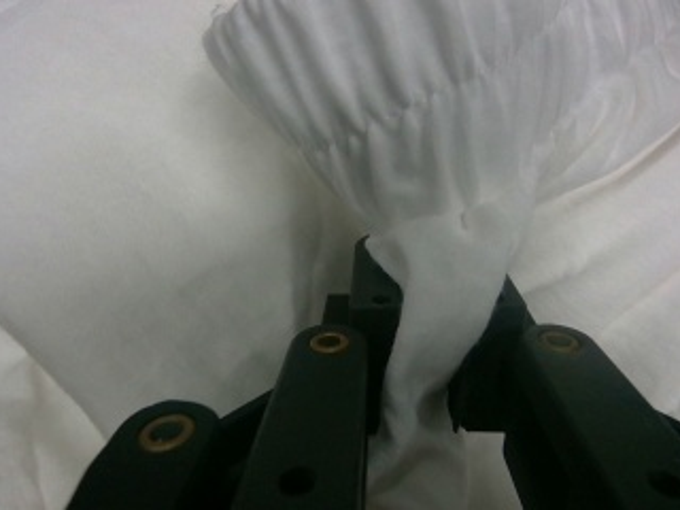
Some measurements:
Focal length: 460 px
At what distance from the camera does the spot at pixel column 94, row 183 appear?
Answer:
146 mm
distance from the spot at pixel column 591, row 375 to the spot at pixel column 583, row 273?
Answer:
79 mm
Give me the depth of the spot at pixel column 579, row 487.
Answer:
51 mm
How far away from the viewer does the spot at pixel column 9, row 243 sit?
Answer:
135 mm
The spot at pixel column 583, row 273 — depth?
Answer:
133 mm
Depth comparison between the spot at pixel column 591, row 375 and the spot at pixel column 483, row 279: which is farther?
Answer:
the spot at pixel column 483, row 279
Length of the straight line joining the spot at pixel column 94, row 183 and the spot at pixel column 9, row 243?
Answer:
28 mm
Is the spot at pixel column 396, row 430 less than 130 mm away from where the picture was taken? True or false?
Answer:
true
